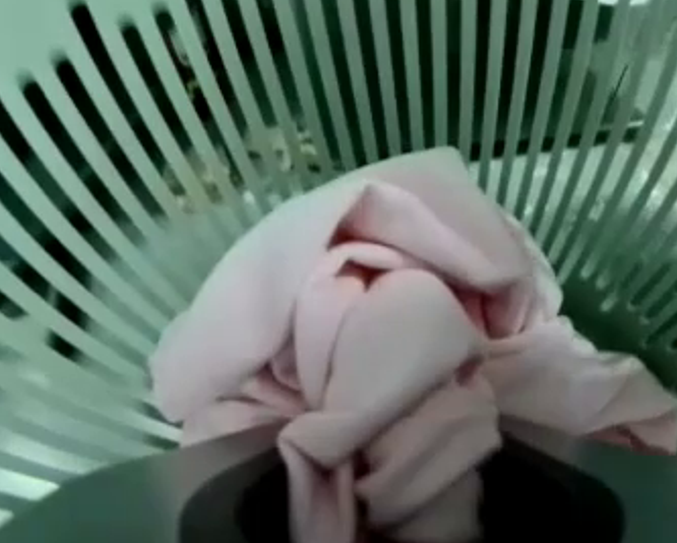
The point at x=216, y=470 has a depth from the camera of 0.069 meters.
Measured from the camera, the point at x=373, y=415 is 0.077 meters away.
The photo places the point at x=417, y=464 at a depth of 0.073 meters.
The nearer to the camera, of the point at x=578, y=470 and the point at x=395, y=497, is the point at x=578, y=470.
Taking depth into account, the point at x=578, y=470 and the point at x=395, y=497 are 0.048 meters apart.
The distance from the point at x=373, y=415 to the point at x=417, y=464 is 0.018 meters.
